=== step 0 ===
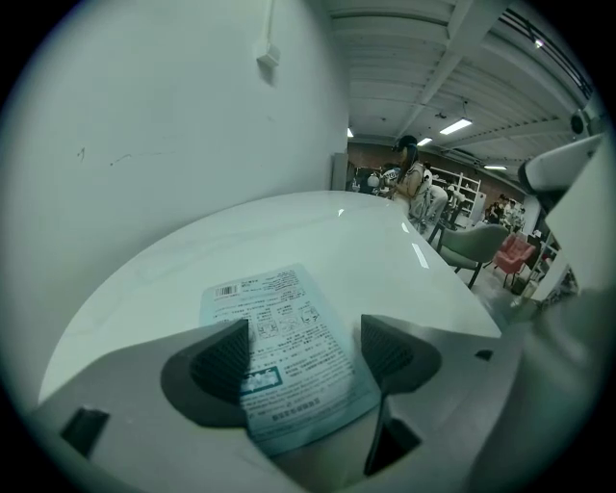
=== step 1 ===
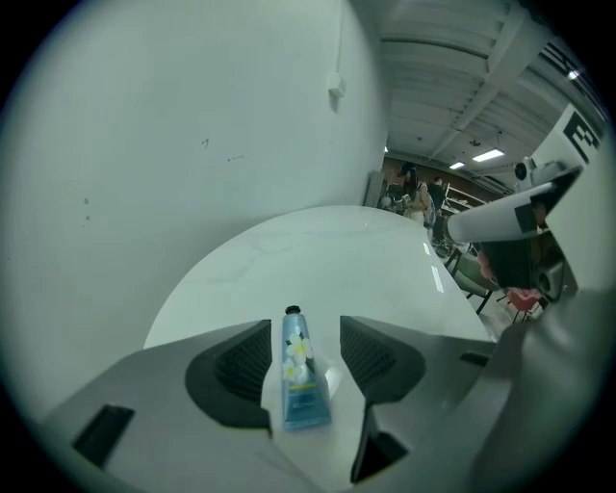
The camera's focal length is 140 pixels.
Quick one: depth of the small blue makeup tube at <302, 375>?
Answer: about 9.9 cm
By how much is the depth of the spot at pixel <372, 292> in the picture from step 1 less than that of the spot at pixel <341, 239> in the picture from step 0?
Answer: 4.3 cm
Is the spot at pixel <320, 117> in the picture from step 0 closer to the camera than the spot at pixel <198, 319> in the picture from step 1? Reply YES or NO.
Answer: NO
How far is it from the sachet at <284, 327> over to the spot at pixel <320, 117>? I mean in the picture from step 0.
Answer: about 126.1 cm
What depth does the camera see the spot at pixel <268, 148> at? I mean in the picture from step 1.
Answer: about 35.5 cm
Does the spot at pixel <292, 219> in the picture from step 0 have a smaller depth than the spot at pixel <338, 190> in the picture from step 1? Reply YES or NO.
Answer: YES
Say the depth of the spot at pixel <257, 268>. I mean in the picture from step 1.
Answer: about 23.9 cm
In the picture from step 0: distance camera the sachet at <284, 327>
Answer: about 10.9 cm
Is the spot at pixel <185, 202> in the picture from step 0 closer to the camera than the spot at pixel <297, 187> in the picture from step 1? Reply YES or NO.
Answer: YES
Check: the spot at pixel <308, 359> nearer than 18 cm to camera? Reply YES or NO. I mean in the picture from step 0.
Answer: YES
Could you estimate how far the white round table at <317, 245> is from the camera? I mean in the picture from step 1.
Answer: about 33.6 cm
